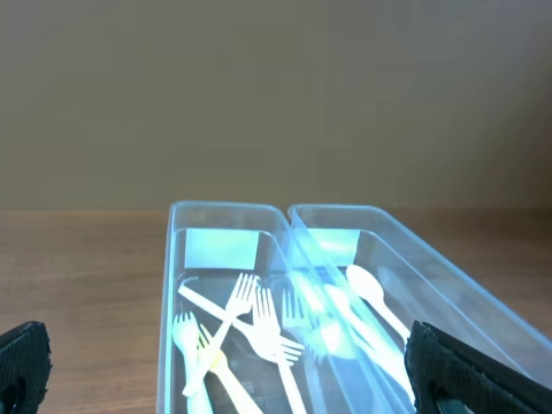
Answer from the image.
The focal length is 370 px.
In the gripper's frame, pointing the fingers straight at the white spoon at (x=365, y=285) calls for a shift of 7 inches right and 9 inches down.
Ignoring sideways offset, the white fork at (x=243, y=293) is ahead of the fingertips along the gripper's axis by 11 inches.
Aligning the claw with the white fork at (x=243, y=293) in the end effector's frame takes 1 inch right and 9 inches down.
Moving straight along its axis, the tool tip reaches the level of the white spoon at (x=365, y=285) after 12 inches.
